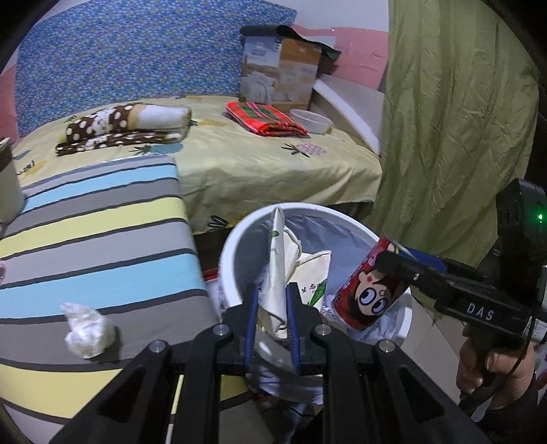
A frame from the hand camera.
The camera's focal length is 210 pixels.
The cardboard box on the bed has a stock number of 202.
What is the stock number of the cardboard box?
202
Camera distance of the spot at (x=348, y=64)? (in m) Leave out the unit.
0.886
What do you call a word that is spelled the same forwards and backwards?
A palindrome
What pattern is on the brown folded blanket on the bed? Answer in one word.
Spots
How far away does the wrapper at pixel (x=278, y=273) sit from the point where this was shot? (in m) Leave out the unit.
0.119
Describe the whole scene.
A round bin stands in a bedroom with crumpled white material and a red container decorated with a cartoon face at its opening, and black gripper parts reach in from the edges. To the left is a striped surface with a crumpled white ball on it. Behind are a bed with folded cloths and a cardboard box, and a green curtain.
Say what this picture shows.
Black robotic grippers are working around a round white-rimmed bin in a bedroom, next to a striped surface and a bed.
